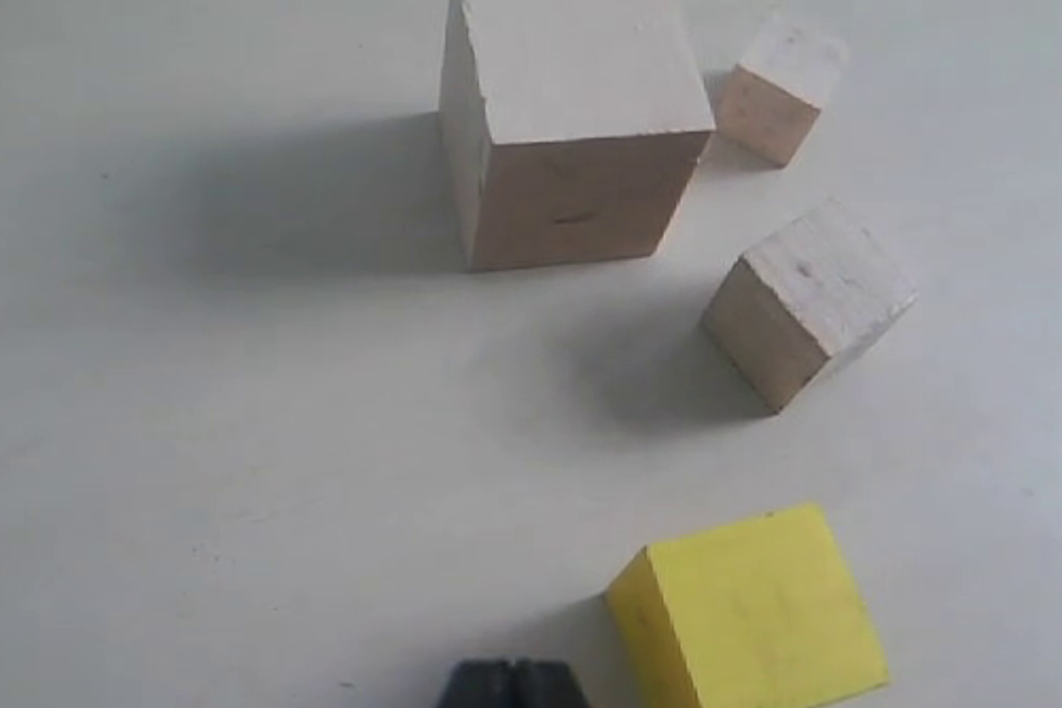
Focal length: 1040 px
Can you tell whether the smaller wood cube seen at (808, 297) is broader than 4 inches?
Nope.
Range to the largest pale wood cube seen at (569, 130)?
13.6 inches.
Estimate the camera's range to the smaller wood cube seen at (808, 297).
14.4 inches.
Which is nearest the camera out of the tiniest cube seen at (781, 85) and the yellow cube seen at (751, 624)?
The yellow cube.
